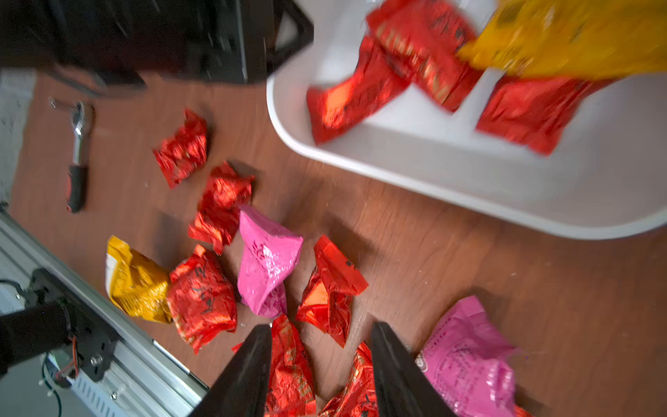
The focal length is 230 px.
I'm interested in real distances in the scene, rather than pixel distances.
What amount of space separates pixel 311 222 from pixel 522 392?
0.684ft

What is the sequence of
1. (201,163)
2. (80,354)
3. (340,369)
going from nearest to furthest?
1. (340,369)
2. (201,163)
3. (80,354)

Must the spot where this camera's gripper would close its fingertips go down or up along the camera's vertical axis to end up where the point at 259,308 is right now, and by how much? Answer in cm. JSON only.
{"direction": "down", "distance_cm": 2.7}

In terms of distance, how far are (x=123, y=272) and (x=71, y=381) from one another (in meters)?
0.28

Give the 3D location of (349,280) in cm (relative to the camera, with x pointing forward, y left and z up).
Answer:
(18.3, -2.1, -5.5)

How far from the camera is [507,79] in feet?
0.55

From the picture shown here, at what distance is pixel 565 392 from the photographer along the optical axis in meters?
0.17

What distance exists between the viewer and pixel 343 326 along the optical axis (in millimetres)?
197

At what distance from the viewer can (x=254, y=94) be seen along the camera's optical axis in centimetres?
24.7

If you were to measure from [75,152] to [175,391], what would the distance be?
330 mm

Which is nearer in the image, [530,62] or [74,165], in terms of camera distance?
[530,62]

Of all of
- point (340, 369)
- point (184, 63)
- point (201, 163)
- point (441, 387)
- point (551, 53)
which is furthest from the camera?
point (201, 163)

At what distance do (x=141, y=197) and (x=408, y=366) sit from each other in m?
0.35

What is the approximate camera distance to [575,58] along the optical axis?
13.2 centimetres

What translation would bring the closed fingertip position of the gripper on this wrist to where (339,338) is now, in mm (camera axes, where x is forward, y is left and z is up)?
(106, -14, -57)

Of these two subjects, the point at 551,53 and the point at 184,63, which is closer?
the point at 184,63

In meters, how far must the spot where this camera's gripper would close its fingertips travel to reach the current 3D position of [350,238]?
0.13

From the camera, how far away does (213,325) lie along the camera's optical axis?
22.9 centimetres

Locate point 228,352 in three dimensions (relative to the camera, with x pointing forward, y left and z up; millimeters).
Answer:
(261, 106, -153)

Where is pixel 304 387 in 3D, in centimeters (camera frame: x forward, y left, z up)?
(20.7, 1.6, -15.1)

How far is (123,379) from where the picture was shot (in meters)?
0.31

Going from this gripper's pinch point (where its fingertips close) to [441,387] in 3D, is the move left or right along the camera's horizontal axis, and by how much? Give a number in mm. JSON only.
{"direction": "right", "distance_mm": 86}

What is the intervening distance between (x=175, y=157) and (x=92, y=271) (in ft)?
0.74

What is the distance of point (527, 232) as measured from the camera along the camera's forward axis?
0.18 meters

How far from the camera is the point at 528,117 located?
0.17 m

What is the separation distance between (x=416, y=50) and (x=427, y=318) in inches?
8.00

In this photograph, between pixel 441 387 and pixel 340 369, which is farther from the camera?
pixel 340 369
